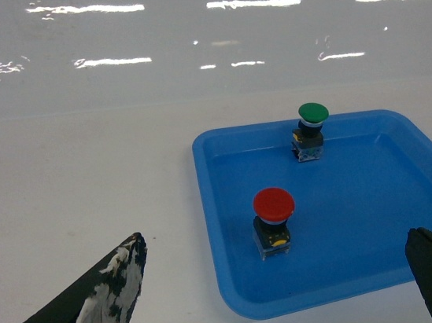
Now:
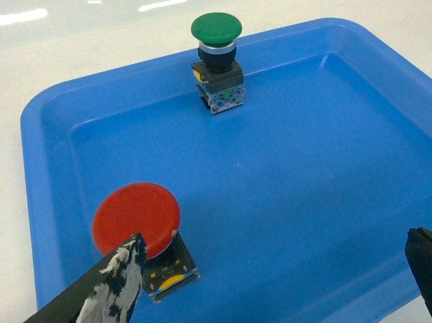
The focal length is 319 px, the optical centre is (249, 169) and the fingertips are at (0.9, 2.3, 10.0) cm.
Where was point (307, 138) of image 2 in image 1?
[360, 185]
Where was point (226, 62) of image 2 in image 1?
[315, 132]
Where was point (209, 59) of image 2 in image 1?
[305, 129]
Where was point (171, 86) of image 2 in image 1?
[272, 141]
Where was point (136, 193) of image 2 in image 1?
[273, 192]
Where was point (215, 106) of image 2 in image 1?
[301, 157]
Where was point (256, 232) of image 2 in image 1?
[322, 234]
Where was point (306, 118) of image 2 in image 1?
[361, 173]
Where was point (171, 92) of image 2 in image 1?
[272, 144]
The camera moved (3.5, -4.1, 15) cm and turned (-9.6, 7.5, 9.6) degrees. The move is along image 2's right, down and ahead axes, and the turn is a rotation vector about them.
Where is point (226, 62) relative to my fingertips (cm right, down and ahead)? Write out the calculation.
In image 1: (315, 132)
Lens distortion: small
Without the rotation = (315, 132) rotated by (9.6, -7.5, -9.6) degrees = (262, 70)
Shift in x = 262 - 226 = 36 px
Pixels from centre = 262 - 249 = 13 px
Depth = (focal length × move right - pixels from centre × move ahead) / shift = (319 × 3.5 - 13 × 15) / 36 = (1116.5 - 195) / 36 = 921.5 / 36 = 25.6 cm
Right of the camera = (x - centre x) × depth / focal length = (226 - 249) × 25.6 / 319 = -1.8 cm
Down from the camera = (y - centre y) × depth / focal length = (62 - 169) × 25.6 / 319 = -8.6 cm
Offset = (right, down, depth) - fingertips = (-1.8, -8.6, 25.6) - (0.9, 2.3, 10.0) = (-2.7, -10.9, 15.6) cm
Between the fingers? no
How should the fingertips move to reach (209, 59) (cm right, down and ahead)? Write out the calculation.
In image 1: (305, 129)
Lens distortion: small
Without the rotation = (305, 129) rotated by (9.6, -7.5, -9.6) degrees = (252, 68)
Shift in x = 252 - 209 = 43 px
Pixels from centre = 252 - 249 = 3 px
Depth = (focal length × move right - pixels from centre × move ahead) / shift = (319 × 3.5 - 3 × 15) / 43 = (1116.5 - 45) / 43 = 1071.5 / 43 = 24.9 cm
Right of the camera = (x - centre x) × depth / focal length = (209 - 249) × 24.9 / 319 = -3.1 cm
Down from the camera = (y - centre y) × depth / focal length = (59 - 169) × 24.9 / 319 = -8.6 cm
Offset = (right, down, depth) - fingertips = (-3.1, -8.6, 24.9) - (0.9, 2.3, 10.0) = (-4.0, -10.9, 14.9) cm
Between the fingers? no
